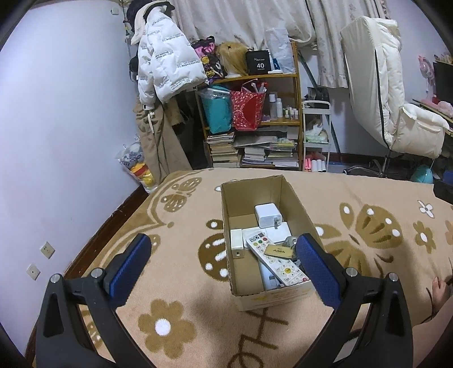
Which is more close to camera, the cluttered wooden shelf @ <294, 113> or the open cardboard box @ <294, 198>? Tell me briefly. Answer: Going with the open cardboard box.
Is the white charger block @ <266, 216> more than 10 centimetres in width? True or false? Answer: False
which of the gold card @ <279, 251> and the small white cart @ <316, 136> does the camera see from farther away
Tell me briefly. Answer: The more distant is the small white cart.
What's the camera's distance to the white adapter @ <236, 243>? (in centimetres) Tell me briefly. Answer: The white adapter @ <236, 243> sits about 33 centimetres away.
